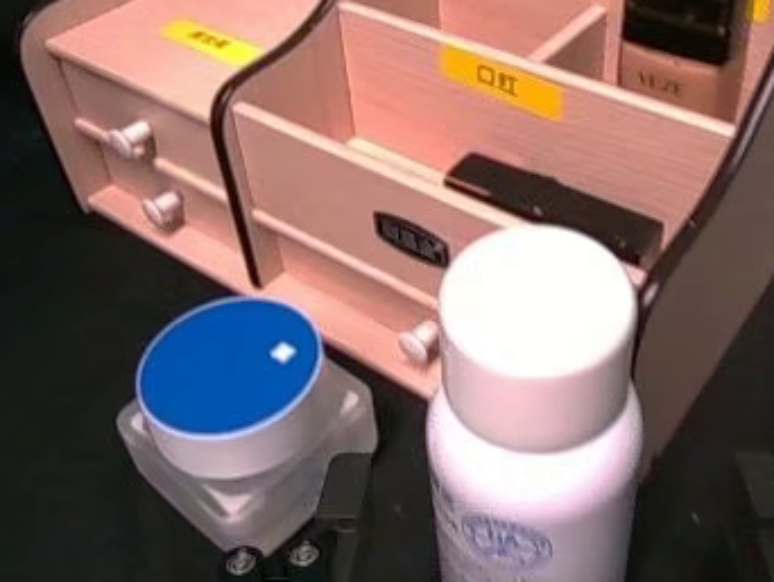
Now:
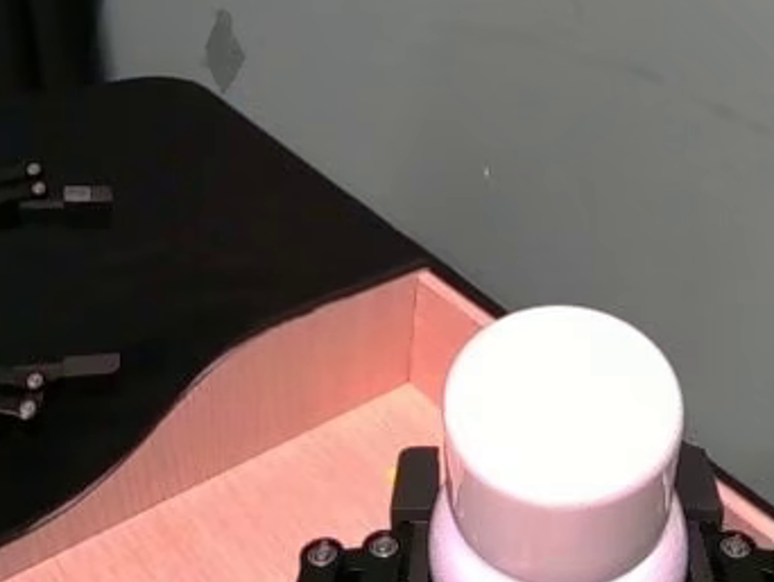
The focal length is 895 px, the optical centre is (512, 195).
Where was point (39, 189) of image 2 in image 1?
out of view
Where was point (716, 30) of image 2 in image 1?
out of view
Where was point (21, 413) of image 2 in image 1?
out of view
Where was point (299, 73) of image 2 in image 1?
out of view
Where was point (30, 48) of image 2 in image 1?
out of view
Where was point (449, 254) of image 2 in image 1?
out of view
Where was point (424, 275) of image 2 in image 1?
out of view
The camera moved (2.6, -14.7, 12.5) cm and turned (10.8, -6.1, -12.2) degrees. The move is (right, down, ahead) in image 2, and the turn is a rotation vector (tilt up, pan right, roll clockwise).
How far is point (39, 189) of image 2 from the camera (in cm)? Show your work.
In image 1: out of view, so can't triangulate
Estimated depth ≈ 34.7 cm
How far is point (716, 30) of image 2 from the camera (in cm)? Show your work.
In image 1: out of view, so can't triangulate
Estimated depth ≈ 40.8 cm
